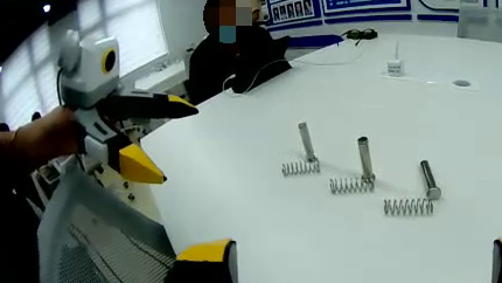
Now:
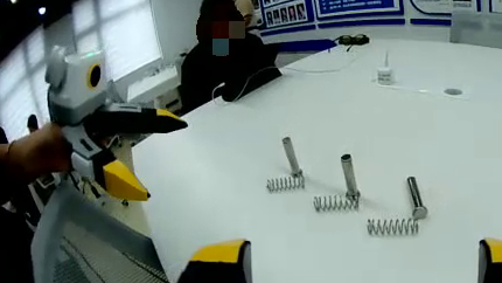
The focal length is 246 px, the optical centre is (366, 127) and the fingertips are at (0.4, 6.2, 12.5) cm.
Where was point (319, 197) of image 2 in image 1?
[335, 179]
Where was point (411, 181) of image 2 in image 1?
[424, 164]
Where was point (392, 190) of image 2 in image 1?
[406, 172]
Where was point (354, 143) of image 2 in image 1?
[367, 129]
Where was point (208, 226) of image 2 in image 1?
[222, 210]
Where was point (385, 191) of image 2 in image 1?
[399, 174]
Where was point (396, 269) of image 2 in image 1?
[412, 248]
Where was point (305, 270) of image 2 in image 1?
[321, 251]
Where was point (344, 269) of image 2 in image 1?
[361, 248]
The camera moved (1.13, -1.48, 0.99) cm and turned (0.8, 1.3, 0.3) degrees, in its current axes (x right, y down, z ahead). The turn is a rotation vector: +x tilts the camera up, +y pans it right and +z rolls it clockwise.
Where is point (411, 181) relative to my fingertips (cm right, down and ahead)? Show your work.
In image 1: (424, 164)
Lens distortion: small
Corrected for the turn = (424, 164) rotated by (-0.8, -1.3, -0.3) degrees = (418, 167)
Shift in y = 167 - 181 = -14 px
Pixels from centre = 167 - 127 = 40 px
Depth = (focal length * move down - pixels from centre * move ahead) / shift = (246 * (-1.48) - 40 * 0.99) / (-14) = (-364.08 - 39.6) / (-14) = -403.68 / (-14) = 28.8 cm
Right of the camera ≈ 5.5 cm
Down from the camera ≈ 6.4 cm
From the fingertips = (right, down, depth) - fingertips = (5.5, 6.4, 28.8) - (0.4, 6.2, 12.5) = (5.1, 0.2, 16.3) cm
Between the fingers? no
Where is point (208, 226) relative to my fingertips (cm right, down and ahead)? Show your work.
In image 1: (222, 210)
Lens distortion: too large to triangulate
Depth ≈ 24.8 cm
Right of the camera ≈ -20.2 cm
Down from the camera ≈ 12.6 cm
From the fingertips = (right, down, depth) - fingertips = (-20.2, 12.6, 24.8) - (0.4, 6.2, 12.5) = (-20.6, 6.4, 12.3) cm
Between the fingers? no
